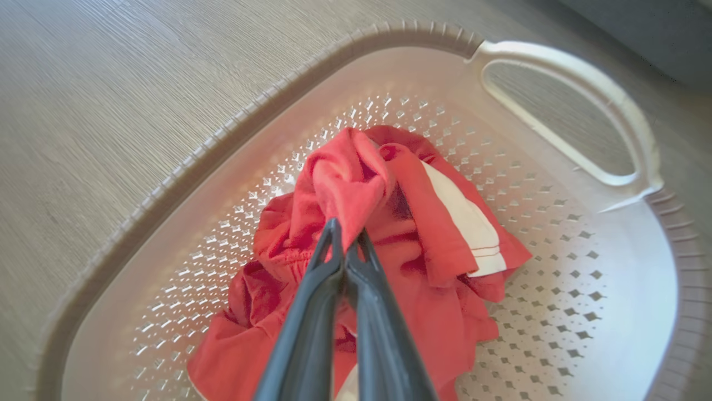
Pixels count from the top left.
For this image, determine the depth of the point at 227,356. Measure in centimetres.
18.2 centimetres
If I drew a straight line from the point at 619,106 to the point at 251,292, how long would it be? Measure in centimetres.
24.3 centimetres
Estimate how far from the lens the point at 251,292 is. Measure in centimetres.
21.0 centimetres
